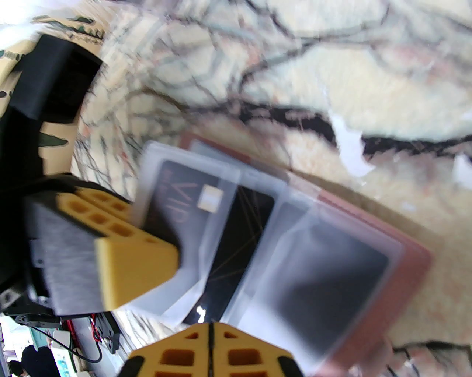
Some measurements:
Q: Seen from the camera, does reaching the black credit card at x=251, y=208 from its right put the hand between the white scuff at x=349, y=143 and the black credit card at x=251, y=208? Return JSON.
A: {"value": "yes"}
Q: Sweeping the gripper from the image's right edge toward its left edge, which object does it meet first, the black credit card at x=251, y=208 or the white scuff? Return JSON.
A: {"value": "the white scuff"}
